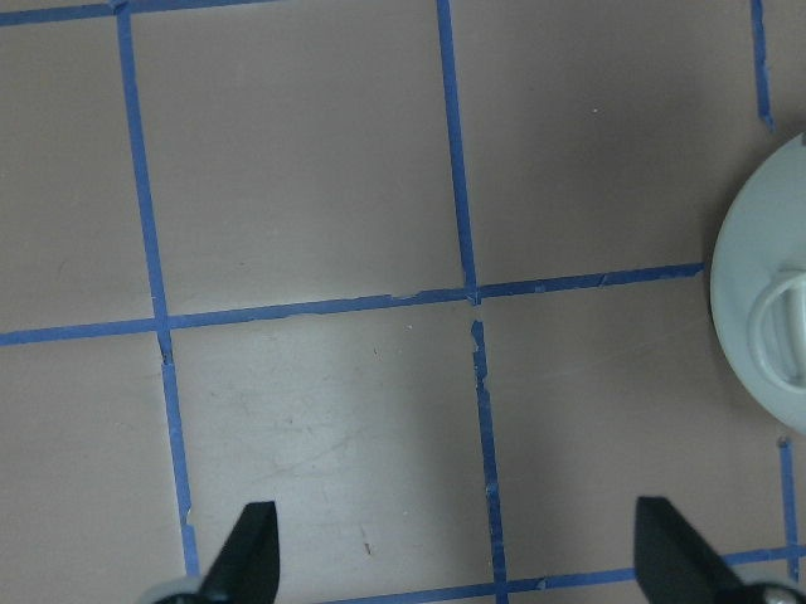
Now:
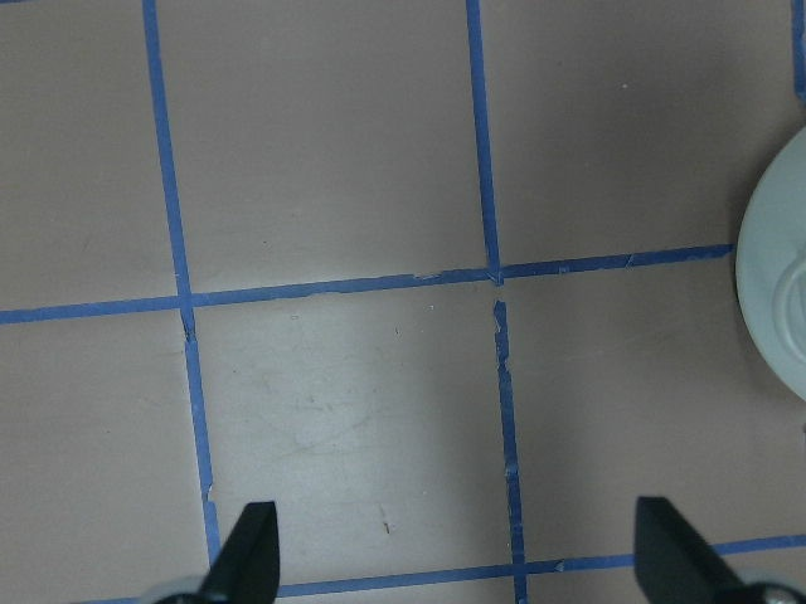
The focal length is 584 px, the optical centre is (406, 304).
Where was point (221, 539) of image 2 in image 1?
[201, 560]
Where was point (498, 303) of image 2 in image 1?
[475, 323]
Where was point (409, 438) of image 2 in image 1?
[389, 458]
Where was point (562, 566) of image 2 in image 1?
[543, 584]
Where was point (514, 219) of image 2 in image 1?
[490, 239]
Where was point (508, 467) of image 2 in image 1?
[488, 486]
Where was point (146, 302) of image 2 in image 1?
[123, 325]
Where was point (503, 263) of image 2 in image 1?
[479, 283]
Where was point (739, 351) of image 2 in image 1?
[713, 367]
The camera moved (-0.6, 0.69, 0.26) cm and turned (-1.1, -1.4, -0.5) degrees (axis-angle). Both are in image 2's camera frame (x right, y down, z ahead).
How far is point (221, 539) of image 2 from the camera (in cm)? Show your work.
Same point in image 1: (201, 560)
Lens distortion: small
Corrected for the turn = (201, 560) rotated by (1.1, 1.4, 0.5) degrees = (216, 543)
Shift in x = 216 - 221 = -5 px, too small to triangulate
Depth ≈ 46.6 cm
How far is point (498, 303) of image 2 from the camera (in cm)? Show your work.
Same point in image 1: (475, 323)
Lens distortion: small
Corrected for the turn = (475, 323) rotated by (1.1, 1.4, 0.5) degrees = (489, 312)
Shift in x = 489 - 498 = -9 px, too small to triangulate
Depth ≈ 45.3 cm
